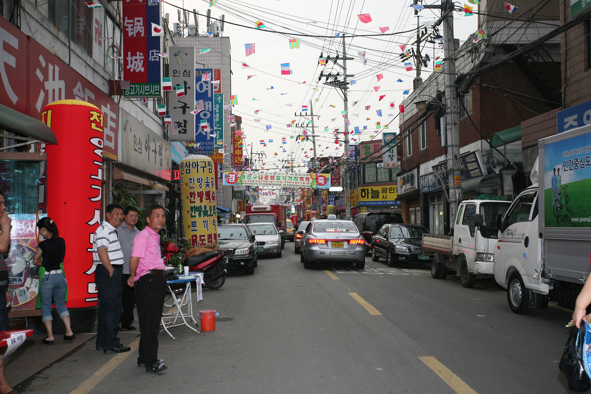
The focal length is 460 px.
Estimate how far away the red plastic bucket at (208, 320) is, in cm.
707.0
